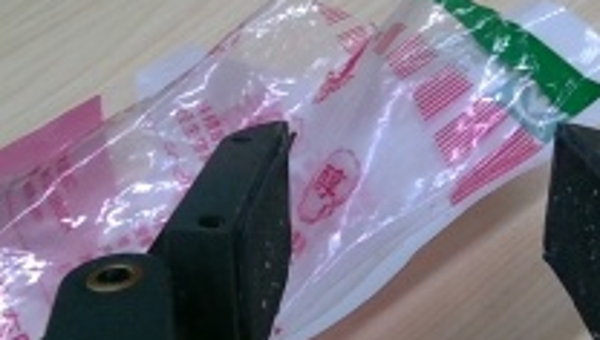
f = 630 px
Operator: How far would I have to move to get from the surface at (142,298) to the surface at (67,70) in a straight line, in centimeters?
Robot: Around 25.2 cm.
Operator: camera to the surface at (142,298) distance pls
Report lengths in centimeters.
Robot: Around 7.4 cm.
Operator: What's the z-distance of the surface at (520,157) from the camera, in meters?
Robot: Around 0.145 m.
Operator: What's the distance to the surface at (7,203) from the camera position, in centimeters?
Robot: Around 18.5 cm.
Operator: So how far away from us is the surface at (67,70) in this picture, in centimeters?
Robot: Around 30.3 cm.
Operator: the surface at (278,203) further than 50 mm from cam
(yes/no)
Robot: Yes.
